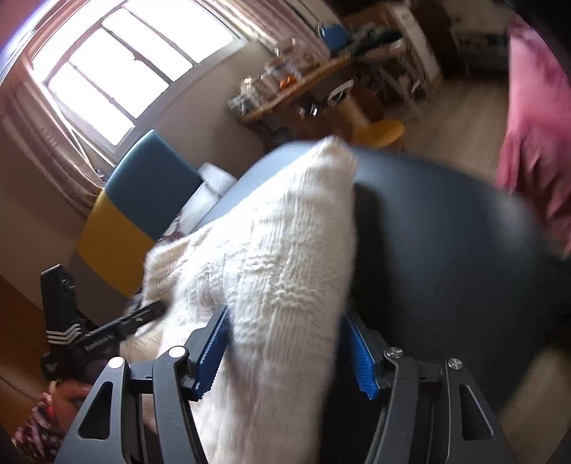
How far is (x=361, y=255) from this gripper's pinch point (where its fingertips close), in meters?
0.065

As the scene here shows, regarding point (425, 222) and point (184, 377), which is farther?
point (425, 222)

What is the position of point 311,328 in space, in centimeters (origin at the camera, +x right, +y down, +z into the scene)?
(1.1, 3.2, 9.0)

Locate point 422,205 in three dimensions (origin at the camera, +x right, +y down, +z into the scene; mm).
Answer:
(98, -34, 135)

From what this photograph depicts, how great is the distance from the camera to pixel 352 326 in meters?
0.092

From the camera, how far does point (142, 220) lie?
867 mm

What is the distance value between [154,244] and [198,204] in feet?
1.172

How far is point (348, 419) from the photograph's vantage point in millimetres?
89

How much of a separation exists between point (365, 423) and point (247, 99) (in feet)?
3.923

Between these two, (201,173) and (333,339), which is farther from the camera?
(201,173)

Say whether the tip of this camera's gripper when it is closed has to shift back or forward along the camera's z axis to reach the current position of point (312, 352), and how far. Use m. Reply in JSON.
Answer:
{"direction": "back", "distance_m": 0.042}

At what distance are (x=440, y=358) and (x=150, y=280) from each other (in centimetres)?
24.2

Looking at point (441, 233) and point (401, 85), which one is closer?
point (441, 233)

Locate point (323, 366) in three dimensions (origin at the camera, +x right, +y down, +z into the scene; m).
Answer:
(0.017, 0.050, 0.087)

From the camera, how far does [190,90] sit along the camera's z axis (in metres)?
0.921

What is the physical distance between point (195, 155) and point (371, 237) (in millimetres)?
1210

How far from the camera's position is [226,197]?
392 millimetres

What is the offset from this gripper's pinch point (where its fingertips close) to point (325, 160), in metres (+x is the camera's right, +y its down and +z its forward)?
(0.024, -0.094, 0.001)

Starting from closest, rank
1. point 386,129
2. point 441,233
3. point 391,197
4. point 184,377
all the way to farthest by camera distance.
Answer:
point 184,377
point 441,233
point 391,197
point 386,129

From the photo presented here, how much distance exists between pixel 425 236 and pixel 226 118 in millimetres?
1268

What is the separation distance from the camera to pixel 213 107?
1.010 metres

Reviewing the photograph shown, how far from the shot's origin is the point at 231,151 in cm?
114.6

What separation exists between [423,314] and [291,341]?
72 millimetres

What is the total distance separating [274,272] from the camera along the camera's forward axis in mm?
101

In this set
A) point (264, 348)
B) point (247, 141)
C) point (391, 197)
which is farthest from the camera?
point (247, 141)

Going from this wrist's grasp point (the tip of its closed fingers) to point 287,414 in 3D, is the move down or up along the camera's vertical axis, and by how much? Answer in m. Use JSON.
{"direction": "down", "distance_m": 0.031}

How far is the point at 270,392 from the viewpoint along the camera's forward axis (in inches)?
3.11
